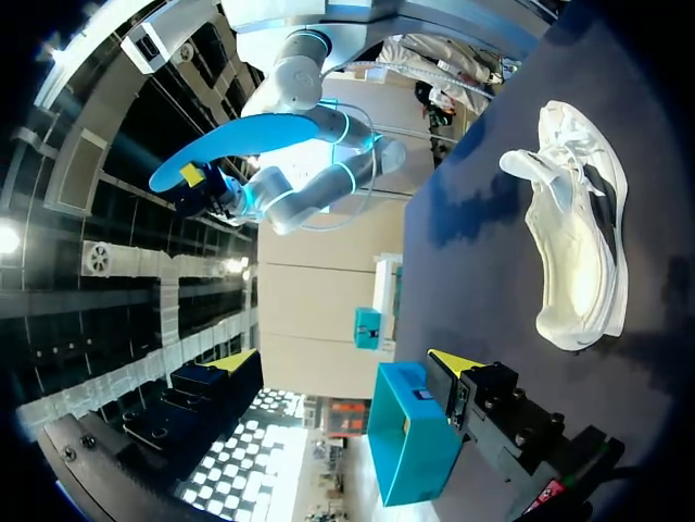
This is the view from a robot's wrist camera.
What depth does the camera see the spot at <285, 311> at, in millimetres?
2360 millimetres
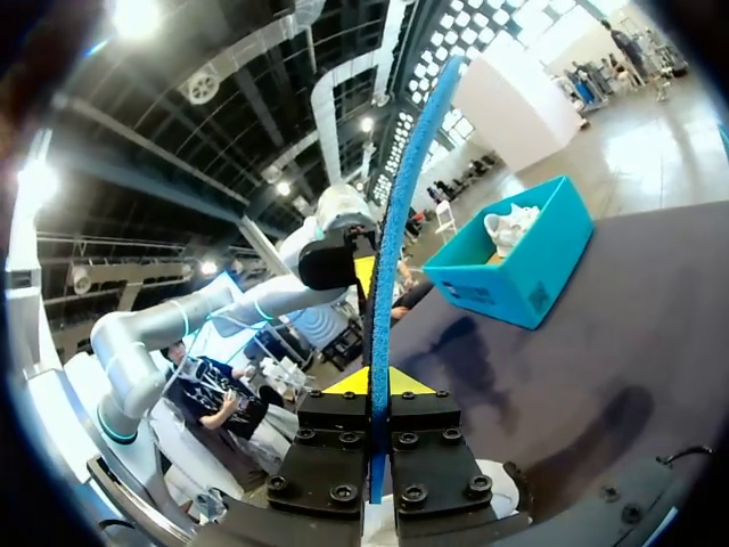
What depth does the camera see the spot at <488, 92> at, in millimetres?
3694 millimetres
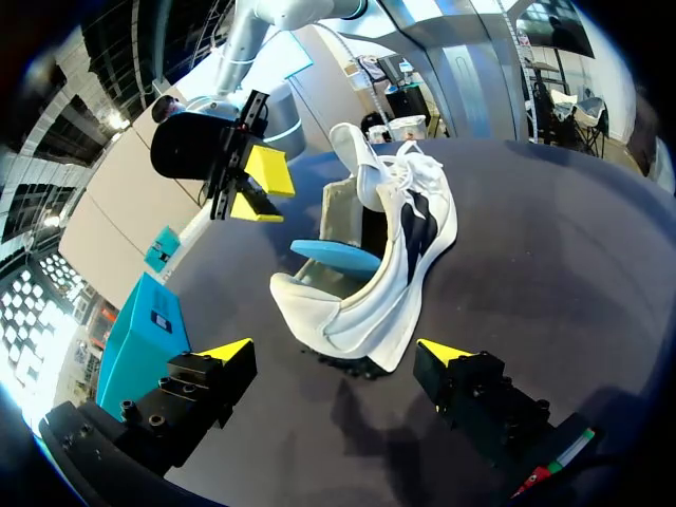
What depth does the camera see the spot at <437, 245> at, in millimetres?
214 millimetres
